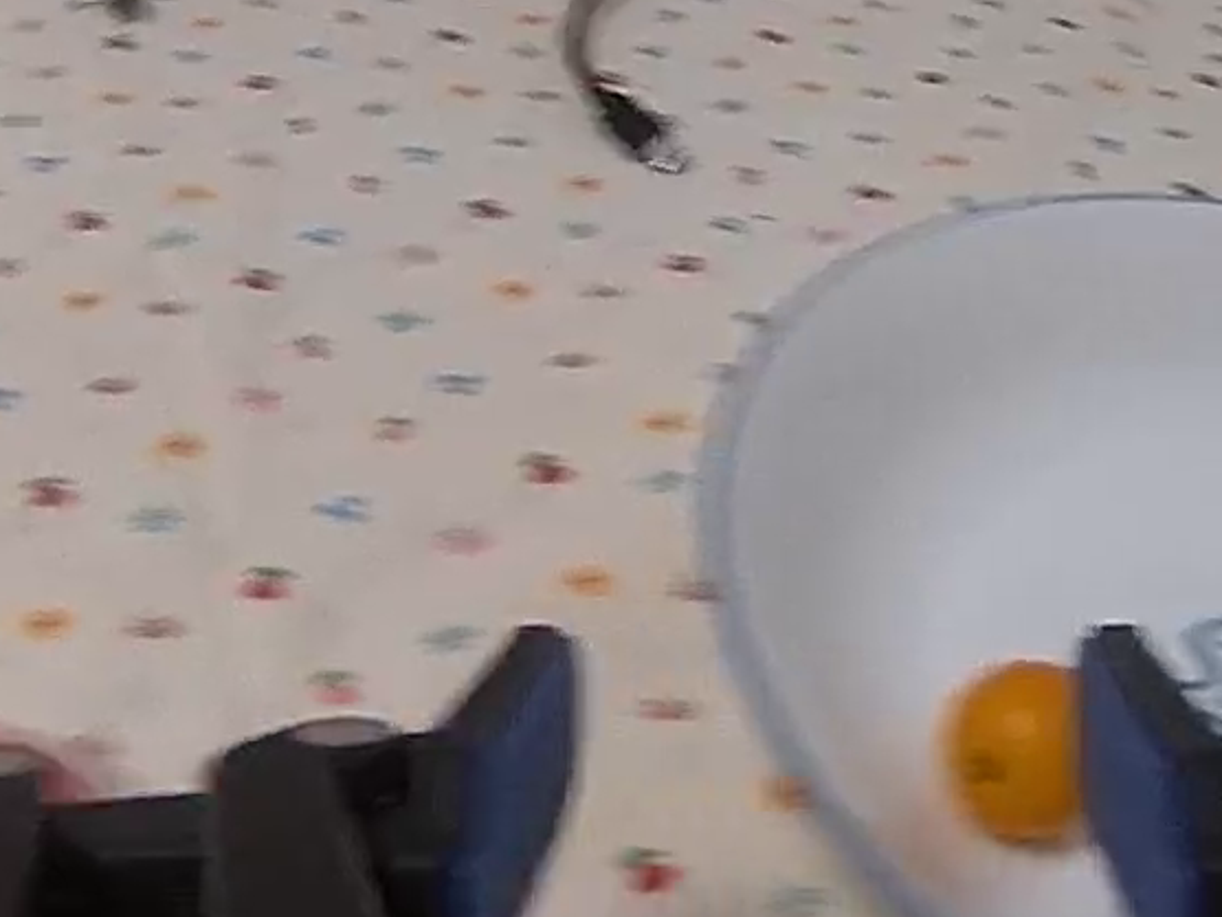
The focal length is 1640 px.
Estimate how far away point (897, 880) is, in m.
0.177
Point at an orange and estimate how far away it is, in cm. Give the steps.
Position in the image: (1016, 735)
Endpoints: (1006, 663), (1015, 841)
Span in the image = sqrt((1015 - 1006)**2 + (841 - 663)**2) = 178 px
Actual span ~ 2.5 cm
Depth = focal length * actual span / span in the image = 1640 * 2.5 / 178 = 23.0 cm
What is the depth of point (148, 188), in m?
0.340
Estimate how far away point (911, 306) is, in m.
0.285
